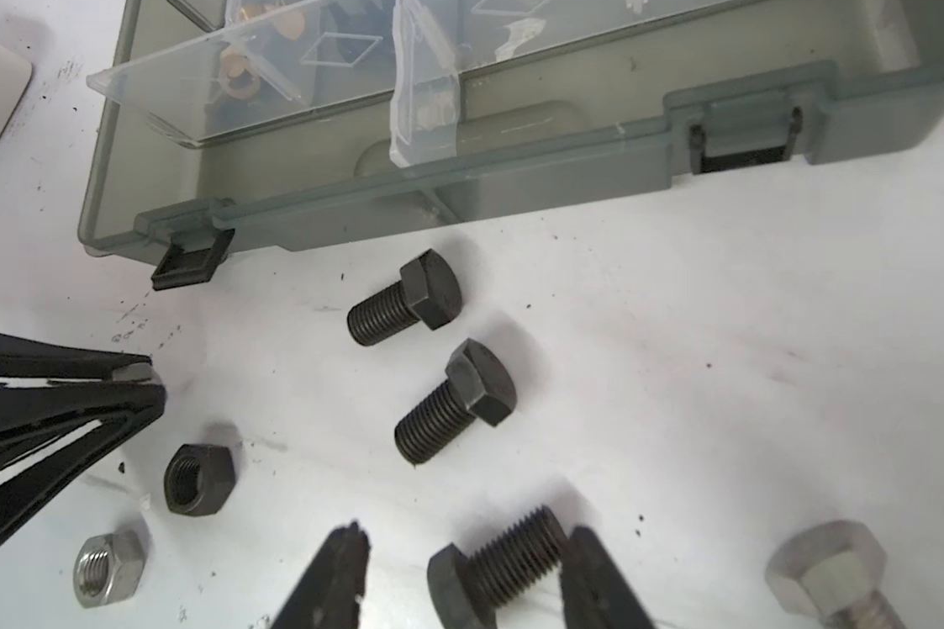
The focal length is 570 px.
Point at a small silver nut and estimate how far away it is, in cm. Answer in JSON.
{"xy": [108, 566], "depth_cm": 22.9}
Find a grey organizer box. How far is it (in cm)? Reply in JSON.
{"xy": [825, 68], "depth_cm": 13.5}
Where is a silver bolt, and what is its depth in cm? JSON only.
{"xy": [825, 569], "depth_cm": 12.9}
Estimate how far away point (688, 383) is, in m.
0.172
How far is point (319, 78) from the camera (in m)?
0.235
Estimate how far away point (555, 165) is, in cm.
16.2
